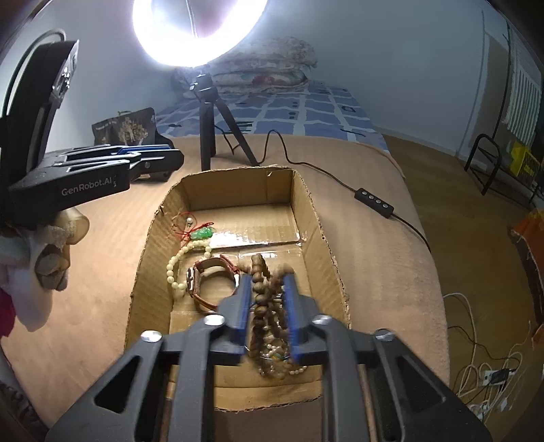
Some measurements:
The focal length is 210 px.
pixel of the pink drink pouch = no pink drink pouch in view
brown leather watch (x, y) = <207, 282>
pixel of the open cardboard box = <326, 245>
